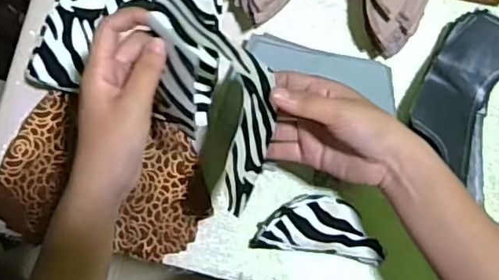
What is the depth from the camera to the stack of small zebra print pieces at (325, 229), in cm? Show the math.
Opposite edges: (251, 238), (385, 257)
Actual span across the line of sight ≈ 12.5 cm
Apparent span = √((385 - 251)² + (257 - 238)²) = 135 px
Focal length ≈ 580 px
Depth = focal length · actual span / apparent span = 580 · 12.5 / 135 = 53.7 cm
